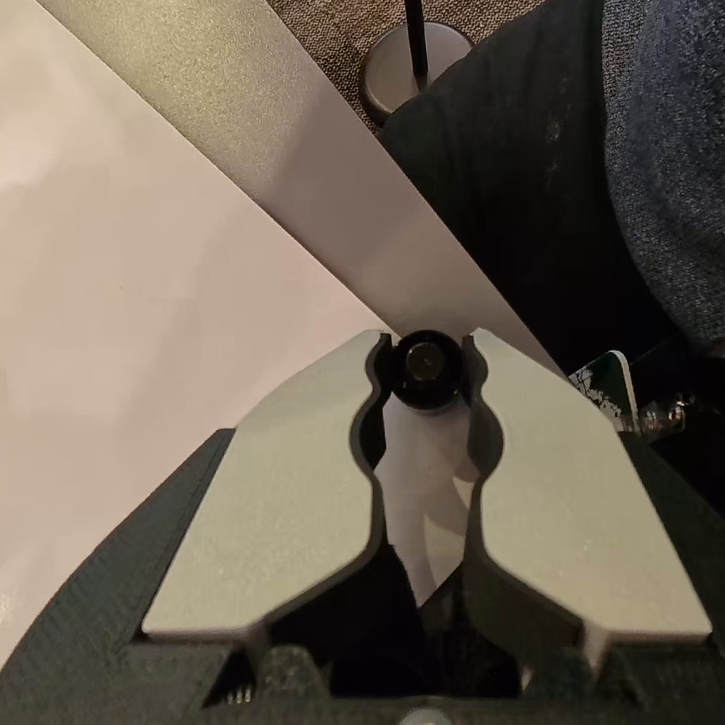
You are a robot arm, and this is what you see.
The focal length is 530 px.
1. In this picture, how far from the camera is the point at column 235, row 345 (cm)? Tell me briefly.
About 15.7 cm from the camera.
2. Is the point at column 161, row 541 set back farther from the camera than the point at column 162, row 326? True or false?
False.
3. Does the point at column 292, row 262 appear closer to the camera than the point at column 607, row 596 in this picture? True or false?
False.
4. Of the point at column 153, row 10 and the point at column 190, row 351, which one is farther from the camera? Tell me briefly.
The point at column 153, row 10 lies farther out.
